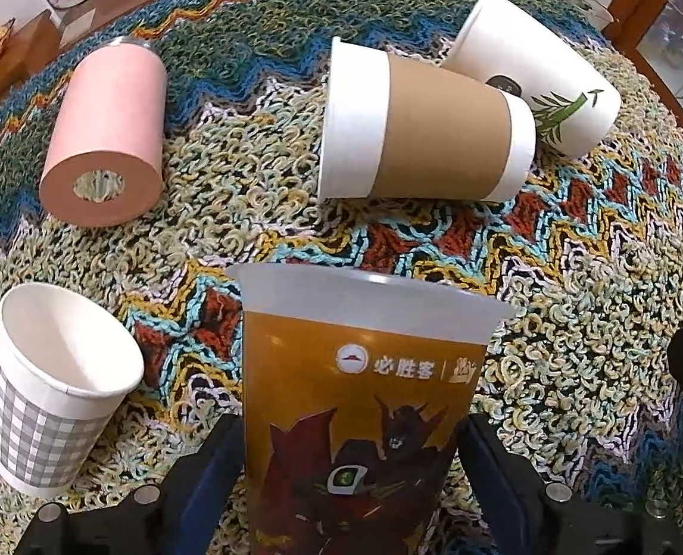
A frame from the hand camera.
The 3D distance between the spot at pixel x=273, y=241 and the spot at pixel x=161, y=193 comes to 73 millimeters.
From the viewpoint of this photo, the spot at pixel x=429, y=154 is 123 millimeters away.
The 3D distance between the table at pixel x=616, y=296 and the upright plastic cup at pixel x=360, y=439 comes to 165 millimeters.
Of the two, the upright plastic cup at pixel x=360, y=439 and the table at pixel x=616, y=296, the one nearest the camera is the upright plastic cup.
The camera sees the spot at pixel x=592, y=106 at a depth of 131 millimeters.
